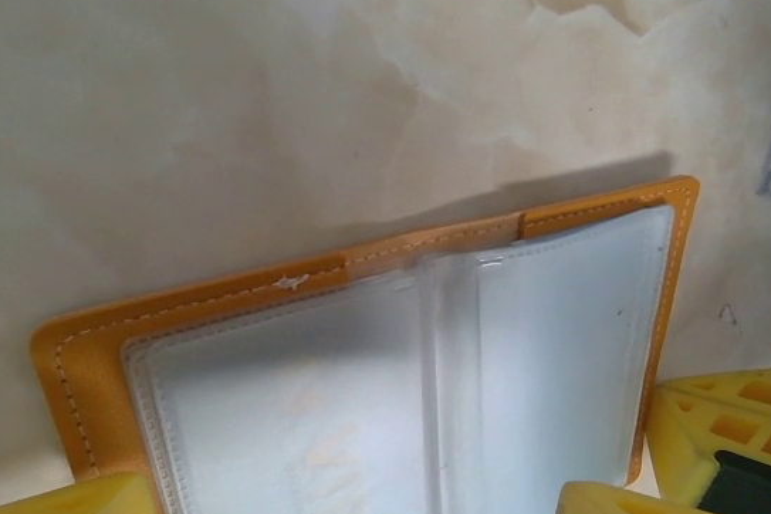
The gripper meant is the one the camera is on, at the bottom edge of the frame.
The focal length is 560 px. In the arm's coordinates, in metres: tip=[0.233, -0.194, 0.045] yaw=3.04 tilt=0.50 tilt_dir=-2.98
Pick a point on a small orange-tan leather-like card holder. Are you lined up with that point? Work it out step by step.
Small orange-tan leather-like card holder: pixel (358, 425)
Spot straight below the gripper: (300, 435)
Offset right in the image ≈ 0.013 m
Offset up in the image ≈ -0.001 m
Image right, in the arm's axes = (cos(yaw), sin(yaw)) = (cos(3.04), sin(3.04)) = (-0.995, 0.101)
Image up, in the arm's axes = (-sin(yaw), cos(yaw)) = (-0.101, -0.995)
Move = offset right × image right + offset up × image up = 0.013 × (-0.995, 0.101) + (-0.001) × (-0.101, -0.995) = (-0.013, 0.002) m
Target = tip + move = (0.233, -0.194) + (-0.013, 0.002) = (0.220, -0.192) m
Distance to move = √((-0.013)² + 0.002²) = 0.013 m
Lined up (within 0.02 m)? 0.013 < 0.02, so yes
